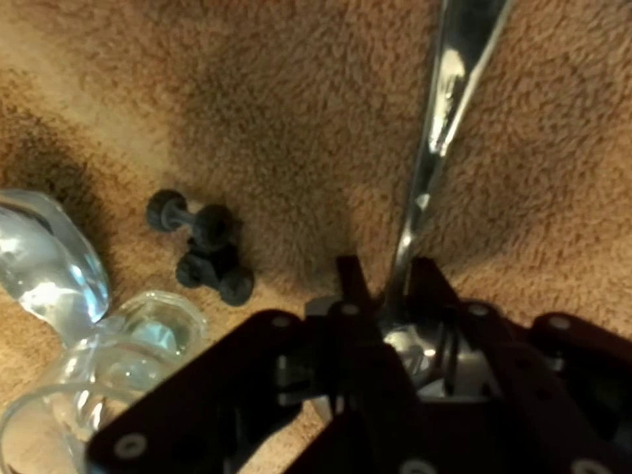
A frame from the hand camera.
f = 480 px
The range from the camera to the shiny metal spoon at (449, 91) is 143 mm.
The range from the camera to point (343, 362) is 99 mm.
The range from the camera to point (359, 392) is 89 mm.
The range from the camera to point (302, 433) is 195 mm.
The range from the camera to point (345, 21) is 137 mm.
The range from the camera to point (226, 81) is 144 mm.
